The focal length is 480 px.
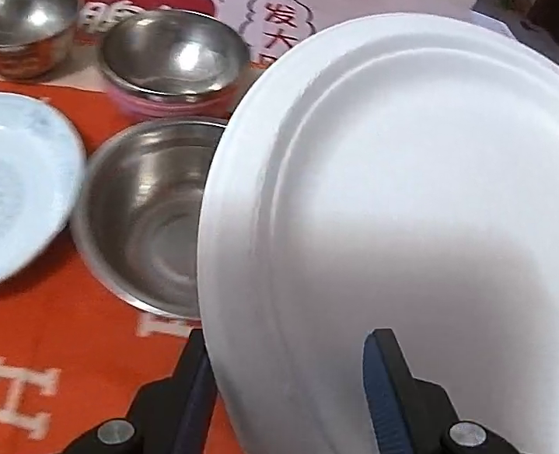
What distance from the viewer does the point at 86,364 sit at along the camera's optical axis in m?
0.260

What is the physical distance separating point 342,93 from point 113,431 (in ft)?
0.413

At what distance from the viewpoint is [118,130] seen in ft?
1.212

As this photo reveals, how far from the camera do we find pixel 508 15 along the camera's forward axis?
270.8 centimetres

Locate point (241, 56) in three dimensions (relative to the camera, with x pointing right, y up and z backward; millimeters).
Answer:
(-30, 134, -360)

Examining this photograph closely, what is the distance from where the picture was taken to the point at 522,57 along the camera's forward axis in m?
0.185

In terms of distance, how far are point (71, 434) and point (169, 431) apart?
197 mm

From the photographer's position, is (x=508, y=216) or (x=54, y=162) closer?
(x=508, y=216)

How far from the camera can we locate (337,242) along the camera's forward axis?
0.480ft

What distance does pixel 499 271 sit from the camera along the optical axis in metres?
0.161

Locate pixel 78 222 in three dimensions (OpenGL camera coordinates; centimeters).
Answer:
(-11.5, 0.2, -25.7)

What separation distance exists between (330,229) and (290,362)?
4.6cm

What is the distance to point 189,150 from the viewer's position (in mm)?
328

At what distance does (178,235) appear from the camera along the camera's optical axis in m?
0.324

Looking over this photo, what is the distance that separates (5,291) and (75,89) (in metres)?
0.199

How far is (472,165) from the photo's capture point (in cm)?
17.2

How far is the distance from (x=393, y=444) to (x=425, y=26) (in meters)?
0.156

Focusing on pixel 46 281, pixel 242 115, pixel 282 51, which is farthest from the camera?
pixel 282 51

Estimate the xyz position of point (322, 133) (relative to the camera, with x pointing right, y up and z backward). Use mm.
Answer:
(14, 30, -153)

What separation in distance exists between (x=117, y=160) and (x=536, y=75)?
0.247 meters

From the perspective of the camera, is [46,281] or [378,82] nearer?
[378,82]

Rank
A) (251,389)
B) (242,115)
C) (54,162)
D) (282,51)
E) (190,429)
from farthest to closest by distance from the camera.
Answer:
(282,51) → (54,162) → (242,115) → (251,389) → (190,429)

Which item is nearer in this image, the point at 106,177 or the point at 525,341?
the point at 525,341
